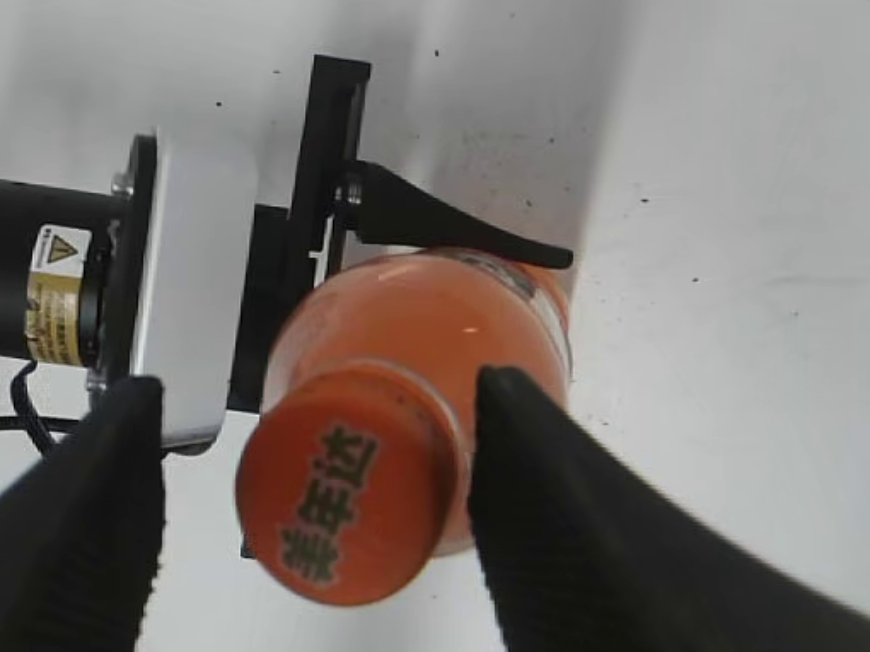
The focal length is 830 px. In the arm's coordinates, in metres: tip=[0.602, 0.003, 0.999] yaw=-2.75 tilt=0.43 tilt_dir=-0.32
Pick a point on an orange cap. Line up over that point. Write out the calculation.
Orange cap: pixel (348, 466)
Going straight down, the gripper lands at: (319, 433)
Offset right in the image ≈ 0.008 m
Offset up in the image ≈ 0.000 m
Image right, in the arm's axes = (cos(yaw), sin(yaw)) = (cos(-2.75), sin(-2.75)) = (-0.924, -0.382)
Image up, in the arm's axes = (-sin(yaw), cos(yaw)) = (0.382, -0.924)
Move = offset right × image right + offset up × image up = 0.008 × (-0.924, -0.382) + 0.000 × (0.382, -0.924) = (-0.007, -0.003) m
Goal = tip + move = (0.602, 0.003) + (-0.007, -0.003) = (0.595, 0.000) m
Distance to move = √((-0.007)² + (-0.003)²) = 0.008 m
Already lined up (within 0.02 m)? 0.008 < 0.02, so yes
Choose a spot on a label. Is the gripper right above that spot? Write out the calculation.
Label: pixel (60, 246)
Going straight down, the gripper lands at: (319, 433)
Offset right in the image ≈ -0.109 m
Offset up in the image ≈ 0.010 m
Image right, in the arm's axes = (cos(yaw), sin(yaw)) = (cos(-2.75), sin(-2.75)) = (-0.924, -0.382)
Image up, in the arm's axes = (-sin(yaw), cos(yaw)) = (0.382, -0.924)
Move = offset right × image right + offset up × image up = -0.109 × (-0.924, -0.382) + 0.010 × (0.382, -0.924) = (0.105, 0.032) m
Goal = tip + move = (0.602, 0.003) + (0.105, 0.032) = (0.707, 0.035) m
Distance to move = √(0.105² + 0.032²) = 0.110 m
Lined up (within 0.02 m)? 0.110 ≥ 0.02, so no
